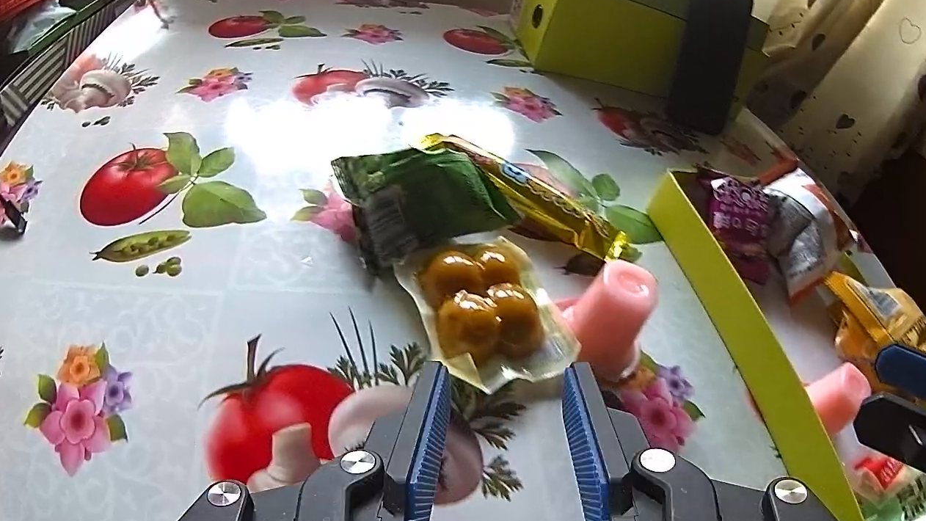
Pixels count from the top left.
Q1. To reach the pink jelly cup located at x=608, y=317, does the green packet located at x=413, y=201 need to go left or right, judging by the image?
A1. Right.

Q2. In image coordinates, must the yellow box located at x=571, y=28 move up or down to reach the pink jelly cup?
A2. Down.

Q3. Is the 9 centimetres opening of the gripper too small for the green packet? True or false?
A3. False.

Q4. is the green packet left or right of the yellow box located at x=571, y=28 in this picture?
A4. Left.

